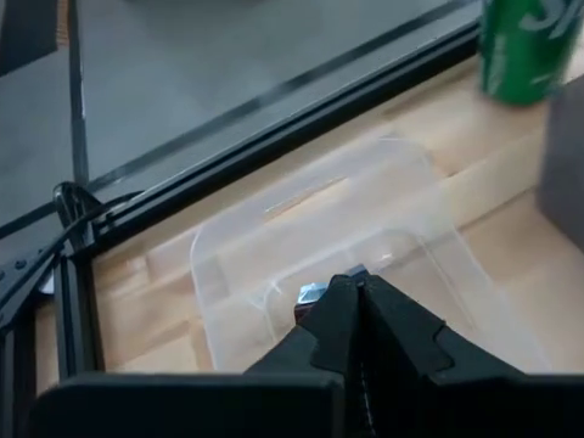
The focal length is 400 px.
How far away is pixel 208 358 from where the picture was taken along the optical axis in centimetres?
27.0

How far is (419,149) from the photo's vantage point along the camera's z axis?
0.303 meters

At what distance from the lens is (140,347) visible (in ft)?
0.953

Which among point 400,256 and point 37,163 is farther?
point 37,163

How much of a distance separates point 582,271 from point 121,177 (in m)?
1.697

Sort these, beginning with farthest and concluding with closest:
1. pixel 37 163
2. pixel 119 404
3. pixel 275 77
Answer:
pixel 37 163 → pixel 275 77 → pixel 119 404

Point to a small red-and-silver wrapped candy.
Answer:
(304, 298)

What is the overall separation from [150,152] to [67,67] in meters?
1.004

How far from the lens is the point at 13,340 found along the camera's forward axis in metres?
0.303

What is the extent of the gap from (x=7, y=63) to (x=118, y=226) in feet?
9.118

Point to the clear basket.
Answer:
[284,243]

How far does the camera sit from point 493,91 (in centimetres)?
28.9

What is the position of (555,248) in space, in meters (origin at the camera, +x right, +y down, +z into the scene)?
(0.166, 0.019, 0.235)

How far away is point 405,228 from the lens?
0.896 feet

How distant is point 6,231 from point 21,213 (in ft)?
0.296

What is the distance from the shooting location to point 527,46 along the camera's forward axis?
9.63 inches

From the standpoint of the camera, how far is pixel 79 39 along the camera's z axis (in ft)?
7.760

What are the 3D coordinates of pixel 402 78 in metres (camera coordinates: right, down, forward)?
(0.092, -0.117, 0.323)

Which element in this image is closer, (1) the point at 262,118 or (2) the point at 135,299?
(2) the point at 135,299
